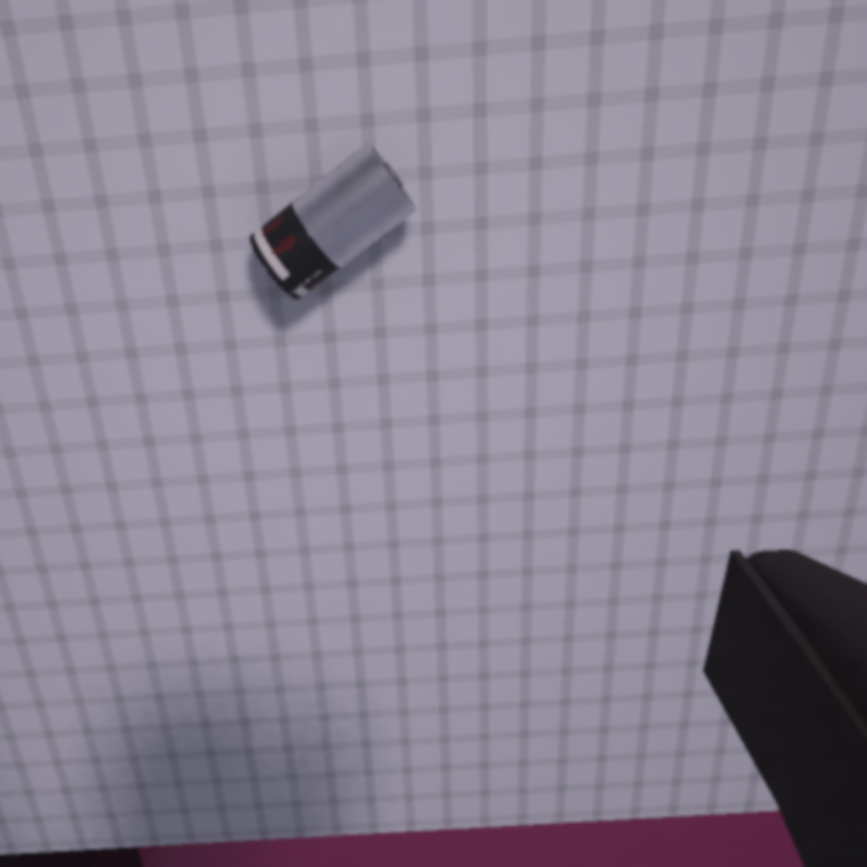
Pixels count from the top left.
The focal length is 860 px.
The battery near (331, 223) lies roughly 10.3 inches from the fingertips.
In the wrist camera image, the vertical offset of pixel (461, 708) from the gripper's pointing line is 11.9 inches down.
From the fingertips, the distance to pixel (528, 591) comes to 14.9 inches.
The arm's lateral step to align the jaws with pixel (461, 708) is 3.0 inches to the right.
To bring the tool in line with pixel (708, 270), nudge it right.
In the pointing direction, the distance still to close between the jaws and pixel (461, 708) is 11.3 inches.
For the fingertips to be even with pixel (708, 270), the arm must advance 11.5 inches.
